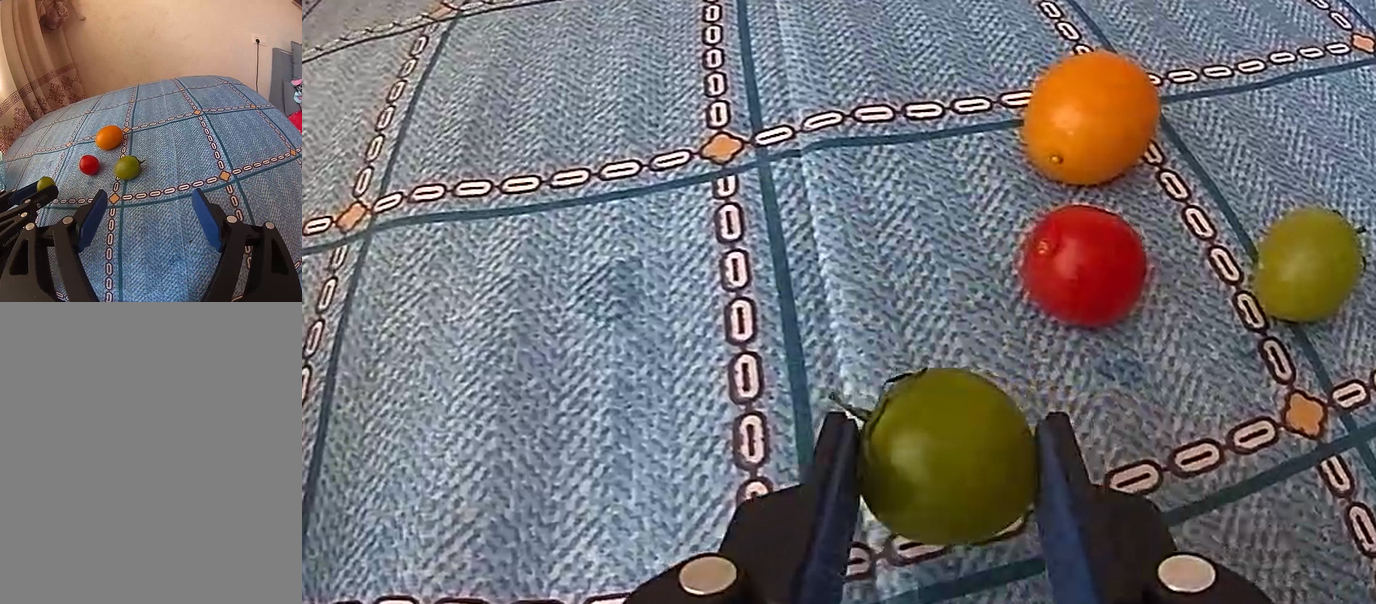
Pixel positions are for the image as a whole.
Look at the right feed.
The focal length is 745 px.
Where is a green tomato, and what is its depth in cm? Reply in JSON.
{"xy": [947, 457], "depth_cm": 11.0}
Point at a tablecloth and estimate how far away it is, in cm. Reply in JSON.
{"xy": [528, 138], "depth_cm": 20.9}
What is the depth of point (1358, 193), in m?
0.209
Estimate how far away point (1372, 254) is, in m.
0.191
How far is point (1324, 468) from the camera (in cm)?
14.8
